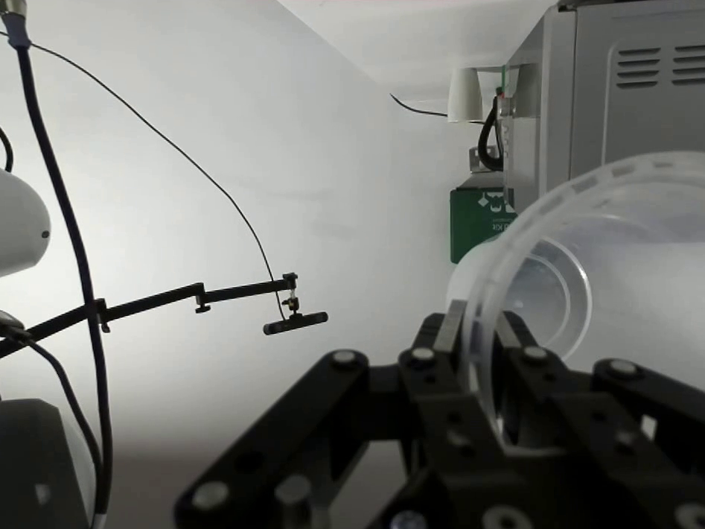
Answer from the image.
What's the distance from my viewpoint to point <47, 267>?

Depth: 205.7cm.

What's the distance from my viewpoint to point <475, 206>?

Depth: 182.2cm.

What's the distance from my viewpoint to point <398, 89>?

Depth: 133.2cm.

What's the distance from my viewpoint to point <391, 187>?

Depth: 189.3cm.

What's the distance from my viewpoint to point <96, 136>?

Depth: 192.4cm.

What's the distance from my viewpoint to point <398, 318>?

Depth: 200.4cm.

